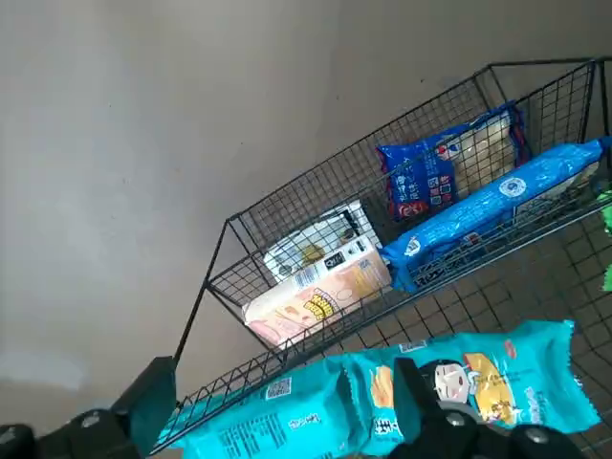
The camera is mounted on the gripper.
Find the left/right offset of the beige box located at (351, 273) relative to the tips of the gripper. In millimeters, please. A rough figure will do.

52 mm right

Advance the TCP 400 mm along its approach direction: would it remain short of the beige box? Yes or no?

no

